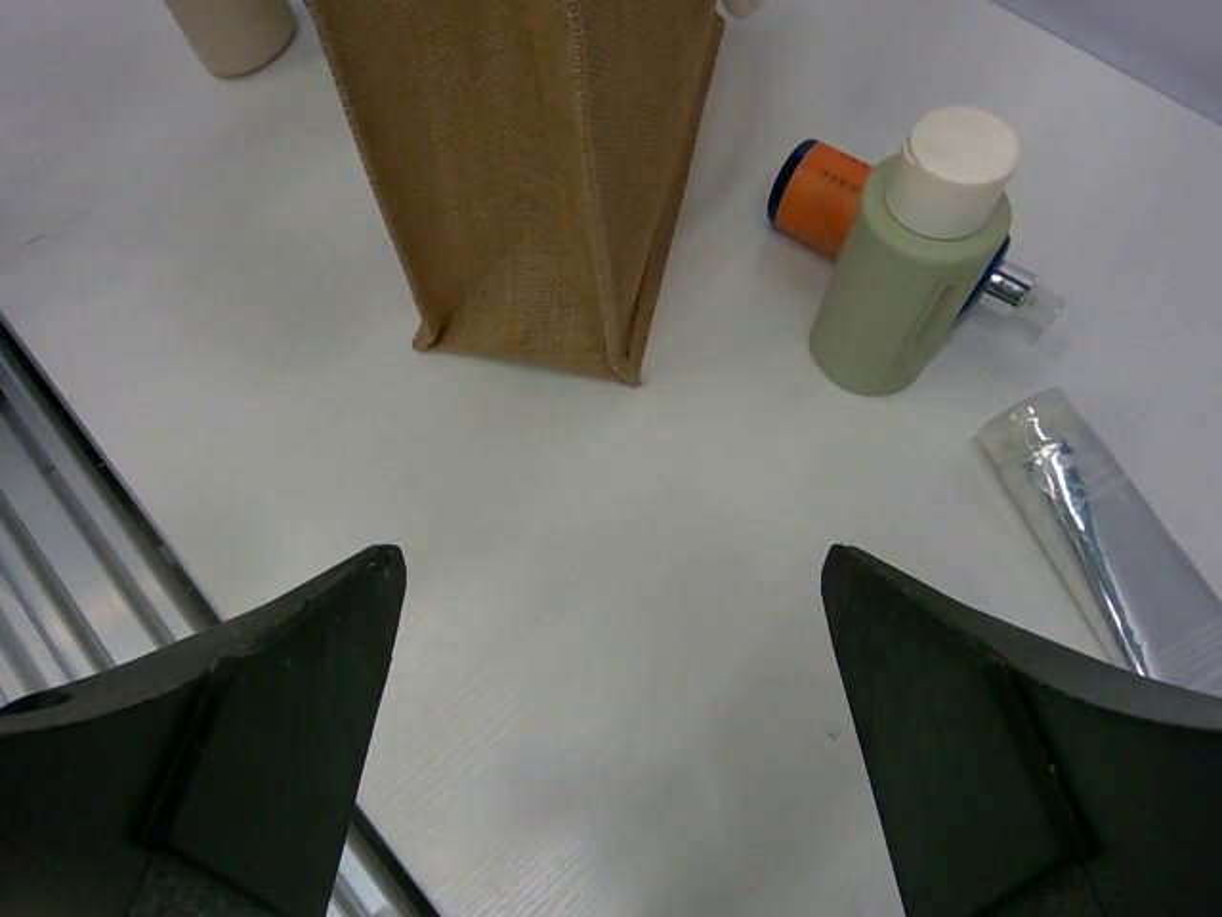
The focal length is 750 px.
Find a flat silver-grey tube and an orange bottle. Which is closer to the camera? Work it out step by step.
Flat silver-grey tube: pixel (1117, 554), depth ≈ 36.7 cm
Orange bottle: pixel (818, 191), depth ≈ 44.1 cm
Depths: 36.7 < 44.1
Closer to the camera: flat silver-grey tube
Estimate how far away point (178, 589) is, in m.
0.402
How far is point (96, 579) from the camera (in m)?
0.404
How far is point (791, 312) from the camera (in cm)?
46.5
